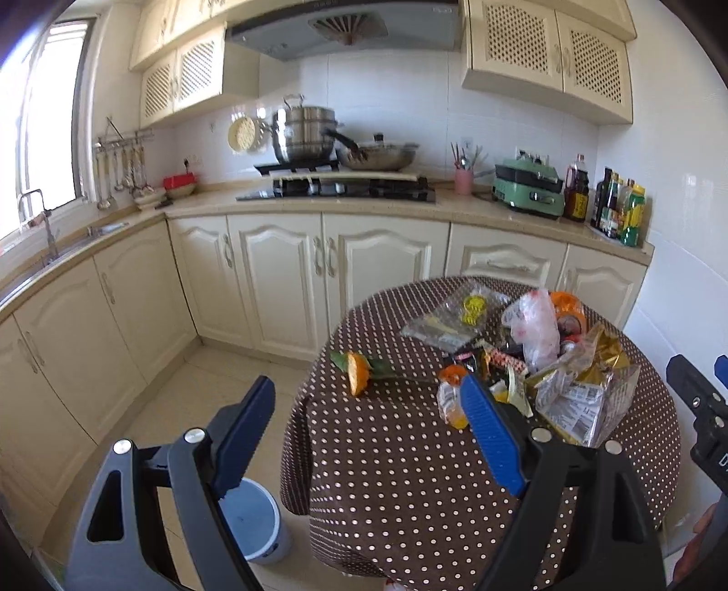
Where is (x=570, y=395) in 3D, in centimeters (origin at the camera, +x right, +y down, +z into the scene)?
(22.7, 10.2, 23.8)

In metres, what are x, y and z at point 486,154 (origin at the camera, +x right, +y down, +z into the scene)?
(0.547, -0.681, 1.064)

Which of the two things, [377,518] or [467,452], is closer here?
[377,518]

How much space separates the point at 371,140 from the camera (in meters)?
1.180

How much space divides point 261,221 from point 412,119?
0.829m

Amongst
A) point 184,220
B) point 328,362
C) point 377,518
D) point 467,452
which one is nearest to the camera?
point 377,518

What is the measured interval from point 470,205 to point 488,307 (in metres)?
0.572

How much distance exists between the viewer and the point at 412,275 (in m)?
0.897

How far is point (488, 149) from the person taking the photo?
1.068 meters

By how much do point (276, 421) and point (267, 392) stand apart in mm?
1067

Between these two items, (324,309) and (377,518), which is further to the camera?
(324,309)

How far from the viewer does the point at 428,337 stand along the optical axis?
33.4cm

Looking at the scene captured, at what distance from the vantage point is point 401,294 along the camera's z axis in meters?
0.494

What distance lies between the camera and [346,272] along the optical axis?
0.949 m

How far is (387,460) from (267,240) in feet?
2.957

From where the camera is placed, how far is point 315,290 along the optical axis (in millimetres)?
1016

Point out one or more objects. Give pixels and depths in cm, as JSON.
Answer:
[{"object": "blue bin", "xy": [255, 523], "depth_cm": 61.4}]

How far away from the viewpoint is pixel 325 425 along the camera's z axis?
0.256m
